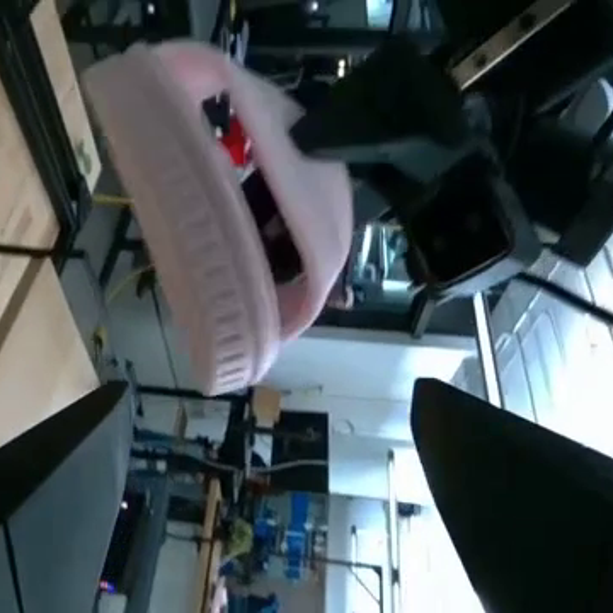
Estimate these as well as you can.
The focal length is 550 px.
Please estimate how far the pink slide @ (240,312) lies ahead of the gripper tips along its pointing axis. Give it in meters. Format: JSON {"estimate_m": 0.043}
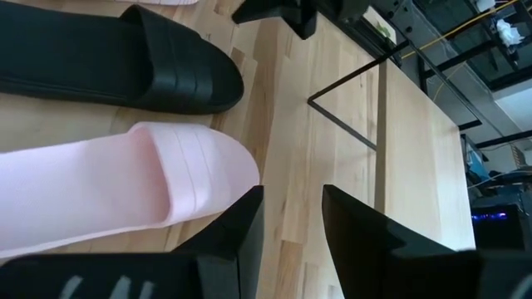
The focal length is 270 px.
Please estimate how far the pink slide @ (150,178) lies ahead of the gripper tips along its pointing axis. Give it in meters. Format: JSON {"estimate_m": 0.121}
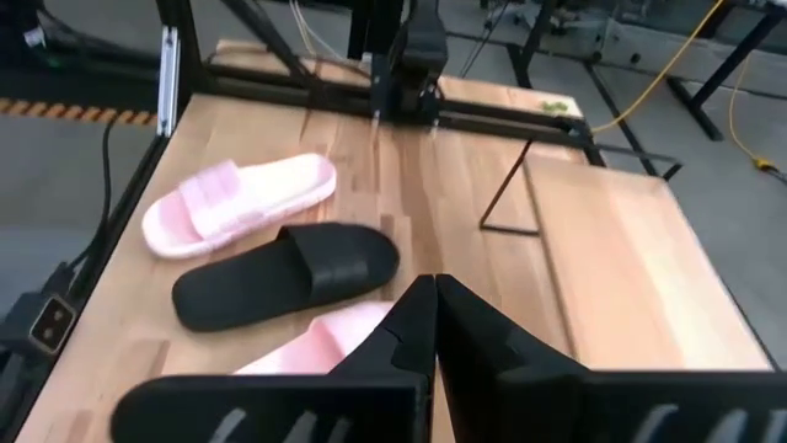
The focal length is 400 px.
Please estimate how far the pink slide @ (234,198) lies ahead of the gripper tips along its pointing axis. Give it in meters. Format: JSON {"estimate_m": 0.358}
